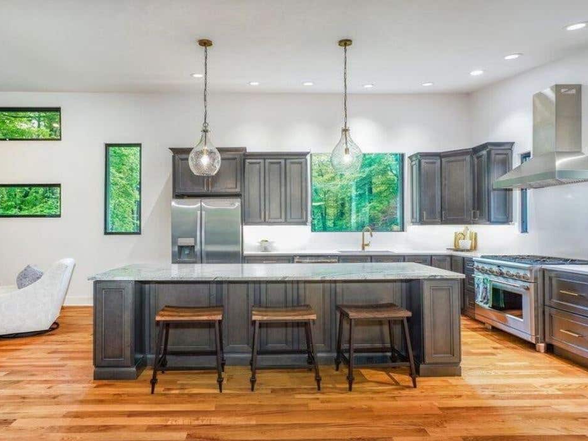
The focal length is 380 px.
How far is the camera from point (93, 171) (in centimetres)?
566

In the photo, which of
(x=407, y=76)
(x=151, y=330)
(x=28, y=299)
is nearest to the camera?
(x=151, y=330)

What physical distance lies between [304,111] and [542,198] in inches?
133

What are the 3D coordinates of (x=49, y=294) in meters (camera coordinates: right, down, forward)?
(-2.77, 0.84, 4.17)

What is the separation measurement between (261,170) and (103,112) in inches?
104

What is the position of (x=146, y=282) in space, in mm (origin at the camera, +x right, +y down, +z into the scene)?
(-1248, 524, 3153)

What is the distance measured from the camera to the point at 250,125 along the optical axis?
19.2ft

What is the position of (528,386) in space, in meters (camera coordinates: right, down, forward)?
(1.82, 1.29, 3.05)

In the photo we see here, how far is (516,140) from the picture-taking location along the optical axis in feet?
16.8

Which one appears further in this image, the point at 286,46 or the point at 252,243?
the point at 252,243

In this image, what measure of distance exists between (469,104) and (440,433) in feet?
16.9

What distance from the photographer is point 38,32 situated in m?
3.69

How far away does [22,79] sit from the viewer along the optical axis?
16.4 ft

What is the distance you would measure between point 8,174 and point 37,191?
0.48 m

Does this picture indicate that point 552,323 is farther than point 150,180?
No

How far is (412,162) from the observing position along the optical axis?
5946 mm

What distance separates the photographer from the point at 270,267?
351cm

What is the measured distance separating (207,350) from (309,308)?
99 centimetres

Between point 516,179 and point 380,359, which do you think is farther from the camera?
point 516,179

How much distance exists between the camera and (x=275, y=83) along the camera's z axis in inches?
212

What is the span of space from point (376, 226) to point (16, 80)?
5597mm

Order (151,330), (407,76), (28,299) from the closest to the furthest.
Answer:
(151,330), (28,299), (407,76)

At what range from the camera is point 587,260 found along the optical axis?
13.3ft
